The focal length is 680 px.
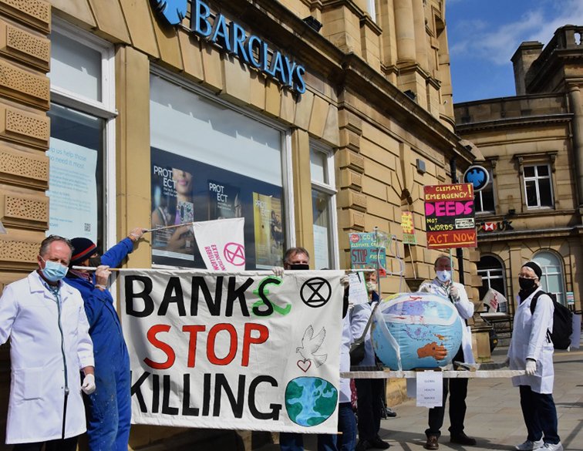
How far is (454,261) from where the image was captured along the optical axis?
2012 centimetres

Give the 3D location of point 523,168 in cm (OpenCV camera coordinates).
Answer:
(1216, -299, 3547)

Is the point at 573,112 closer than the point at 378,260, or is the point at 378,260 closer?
the point at 378,260

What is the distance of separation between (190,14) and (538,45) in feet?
132

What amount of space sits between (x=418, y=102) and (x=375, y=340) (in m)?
11.0

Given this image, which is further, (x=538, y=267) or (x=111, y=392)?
(x=538, y=267)

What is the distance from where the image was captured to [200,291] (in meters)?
6.09

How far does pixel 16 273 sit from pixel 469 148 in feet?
58.6

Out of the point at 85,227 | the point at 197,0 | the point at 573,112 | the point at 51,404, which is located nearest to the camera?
the point at 51,404

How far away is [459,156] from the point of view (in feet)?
64.0

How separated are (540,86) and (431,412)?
36.1 metres

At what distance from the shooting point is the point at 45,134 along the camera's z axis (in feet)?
20.1

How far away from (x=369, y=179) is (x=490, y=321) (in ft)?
60.0

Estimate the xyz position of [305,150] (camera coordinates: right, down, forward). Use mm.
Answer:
(234, -1225, 11070)

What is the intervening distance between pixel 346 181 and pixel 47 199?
22.7ft

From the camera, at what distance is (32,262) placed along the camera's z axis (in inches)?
229

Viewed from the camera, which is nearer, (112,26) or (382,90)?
(112,26)

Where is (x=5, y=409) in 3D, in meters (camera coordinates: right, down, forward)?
(-2.29, 1.47, 5.40)

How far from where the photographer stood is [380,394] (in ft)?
28.7

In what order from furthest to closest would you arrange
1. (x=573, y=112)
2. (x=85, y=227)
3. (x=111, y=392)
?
(x=573, y=112), (x=85, y=227), (x=111, y=392)

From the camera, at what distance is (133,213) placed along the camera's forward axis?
7.20 m

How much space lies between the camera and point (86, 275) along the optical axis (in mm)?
5457

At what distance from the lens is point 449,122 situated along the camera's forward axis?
19922mm
